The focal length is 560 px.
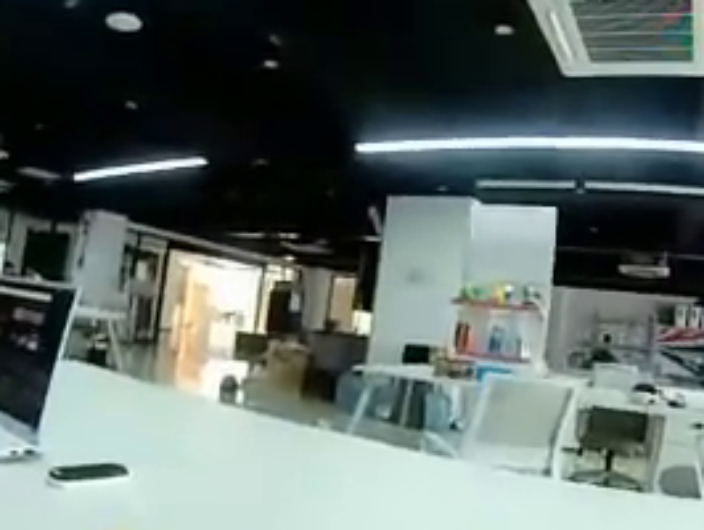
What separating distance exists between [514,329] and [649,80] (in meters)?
2.049

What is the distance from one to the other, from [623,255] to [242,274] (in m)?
3.802

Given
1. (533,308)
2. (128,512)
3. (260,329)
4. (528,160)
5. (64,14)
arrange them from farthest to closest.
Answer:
(260,329) → (528,160) → (533,308) → (64,14) → (128,512)

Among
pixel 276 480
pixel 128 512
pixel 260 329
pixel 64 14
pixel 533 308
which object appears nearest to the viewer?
pixel 128 512

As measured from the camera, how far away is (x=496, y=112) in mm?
3670

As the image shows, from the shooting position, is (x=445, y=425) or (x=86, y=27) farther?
(x=445, y=425)

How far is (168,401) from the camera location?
1.368 meters

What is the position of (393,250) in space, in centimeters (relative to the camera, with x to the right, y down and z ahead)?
(39.4, -14.1, 535.4)

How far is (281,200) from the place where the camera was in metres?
5.231

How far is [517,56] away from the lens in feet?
9.728

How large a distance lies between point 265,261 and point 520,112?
2701 millimetres

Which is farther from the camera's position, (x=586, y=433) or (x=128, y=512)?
(x=586, y=433)

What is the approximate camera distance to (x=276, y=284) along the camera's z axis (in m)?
5.185

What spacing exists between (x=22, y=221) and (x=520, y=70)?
184.06 inches

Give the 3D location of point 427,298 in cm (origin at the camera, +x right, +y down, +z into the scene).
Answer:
(70.0, 30.2, 514.4)

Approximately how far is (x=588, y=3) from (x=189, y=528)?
2420 mm

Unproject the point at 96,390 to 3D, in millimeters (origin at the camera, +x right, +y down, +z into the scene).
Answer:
(-661, 325, 1320)

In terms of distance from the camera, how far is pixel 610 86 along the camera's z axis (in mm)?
3047

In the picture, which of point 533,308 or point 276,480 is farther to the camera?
point 533,308

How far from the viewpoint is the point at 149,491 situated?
0.669m

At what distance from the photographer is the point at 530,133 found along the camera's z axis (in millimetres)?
3881

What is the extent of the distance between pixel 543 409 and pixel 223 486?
5.570 ft

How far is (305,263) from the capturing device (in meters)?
5.262
